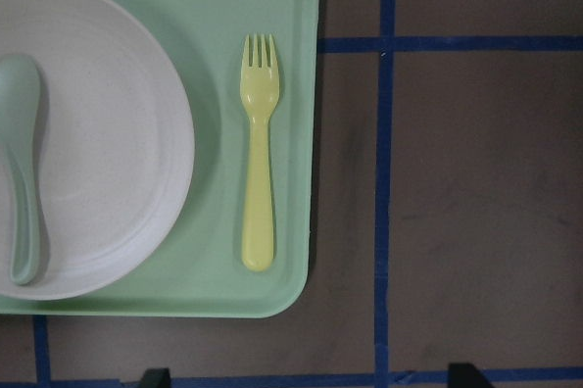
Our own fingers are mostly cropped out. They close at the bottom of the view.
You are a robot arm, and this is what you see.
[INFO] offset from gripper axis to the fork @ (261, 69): left by 0.02 m / up by 0.14 m
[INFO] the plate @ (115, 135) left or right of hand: left
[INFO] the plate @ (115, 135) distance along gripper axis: 0.16 m
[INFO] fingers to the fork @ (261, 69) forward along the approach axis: 0.15 m
